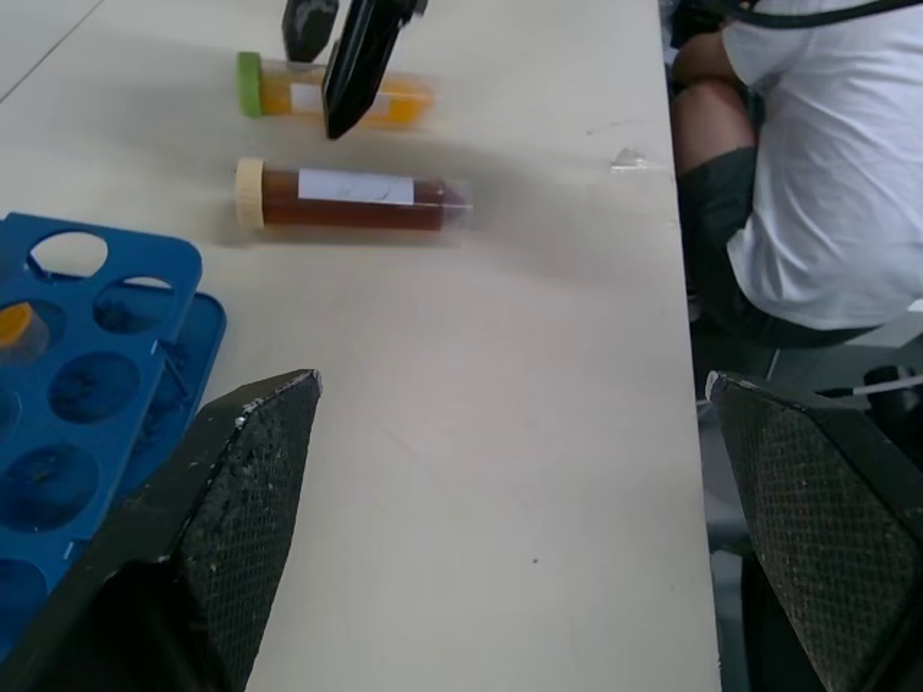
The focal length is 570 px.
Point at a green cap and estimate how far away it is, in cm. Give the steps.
Pixel: (248, 61)
Opposite edges: (248, 52), (250, 117)
Span in the image = √((250 − 248)² + (117 − 52)²) = 65 px
True span ≈ 3.6 cm
Depth = focal length × true span ÷ span in the image = 570 × 3.6 ÷ 65 = 31.6 cm
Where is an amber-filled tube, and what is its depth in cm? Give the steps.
Pixel: (280, 201)
Opposite edges: (235, 194), (469, 220)
Span in the image = √((469 − 235)² + (220 − 194)²) = 235 px
True span ≈ 12.4 cm
Depth = focal length × true span ÷ span in the image = 570 × 12.4 ÷ 235 = 30.1 cm
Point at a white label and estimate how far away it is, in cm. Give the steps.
Pixel: (338, 186)
Opposite edges: (298, 183), (413, 191)
Span in the image = √((413 − 298)² + (191 − 183)²) = 115 px
True span ≈ 5.7 cm
Depth = focal length × true span ÷ span in the image = 570 × 5.7 ÷ 115 = 28.3 cm
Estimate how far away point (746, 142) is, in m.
0.831
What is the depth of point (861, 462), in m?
0.066
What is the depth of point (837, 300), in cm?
74.5
